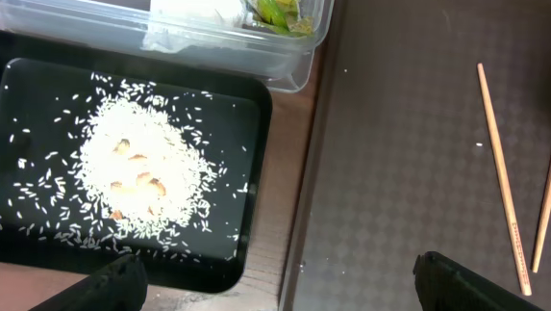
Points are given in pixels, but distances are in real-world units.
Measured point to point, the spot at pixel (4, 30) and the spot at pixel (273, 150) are 25.5 cm apart.
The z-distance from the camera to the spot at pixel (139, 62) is 29.0 cm.
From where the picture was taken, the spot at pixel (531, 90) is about 33.0 cm away.
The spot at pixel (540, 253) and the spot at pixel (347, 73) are 27.1 cm apart.
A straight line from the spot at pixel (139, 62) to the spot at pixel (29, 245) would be 19.9 cm long.
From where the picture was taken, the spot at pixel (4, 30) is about 26.7 cm away.
